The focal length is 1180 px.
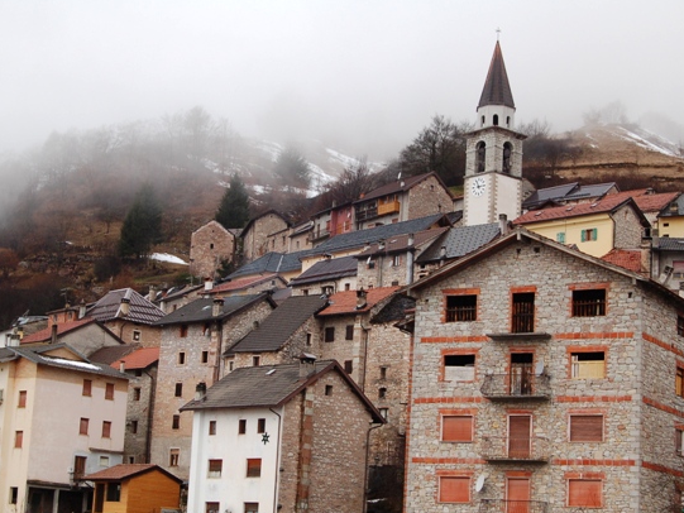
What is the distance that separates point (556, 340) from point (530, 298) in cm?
191

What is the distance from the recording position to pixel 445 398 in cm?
4285

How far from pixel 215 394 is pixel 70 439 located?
542 inches

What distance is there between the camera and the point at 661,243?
74.8 metres

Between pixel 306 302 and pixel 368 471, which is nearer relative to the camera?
pixel 368 471

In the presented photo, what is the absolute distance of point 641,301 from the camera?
132 ft

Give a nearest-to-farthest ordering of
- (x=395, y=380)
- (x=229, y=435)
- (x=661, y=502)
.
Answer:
1. (x=661, y=502)
2. (x=229, y=435)
3. (x=395, y=380)

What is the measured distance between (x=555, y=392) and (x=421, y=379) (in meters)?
5.18

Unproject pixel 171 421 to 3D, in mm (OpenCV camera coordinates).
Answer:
(-9810, 9483, 67485)

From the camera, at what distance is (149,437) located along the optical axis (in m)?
69.9

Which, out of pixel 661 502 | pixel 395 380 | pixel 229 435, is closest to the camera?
pixel 661 502

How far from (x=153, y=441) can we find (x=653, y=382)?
35718 millimetres

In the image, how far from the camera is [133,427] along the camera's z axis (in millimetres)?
71031

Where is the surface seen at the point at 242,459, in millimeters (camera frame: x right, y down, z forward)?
(-4331, 8799, 50920)

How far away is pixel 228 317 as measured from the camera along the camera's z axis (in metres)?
67.1

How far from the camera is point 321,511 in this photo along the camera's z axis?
50.9m

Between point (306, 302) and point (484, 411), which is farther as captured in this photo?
point (306, 302)

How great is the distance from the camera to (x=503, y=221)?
8000cm

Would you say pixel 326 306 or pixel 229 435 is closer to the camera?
pixel 229 435

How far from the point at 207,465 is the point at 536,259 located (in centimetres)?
1860

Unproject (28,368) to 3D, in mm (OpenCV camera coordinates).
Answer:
(-16904, 6033, 63275)

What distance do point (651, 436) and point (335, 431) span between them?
16.5m

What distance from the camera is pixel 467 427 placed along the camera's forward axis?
42.3m
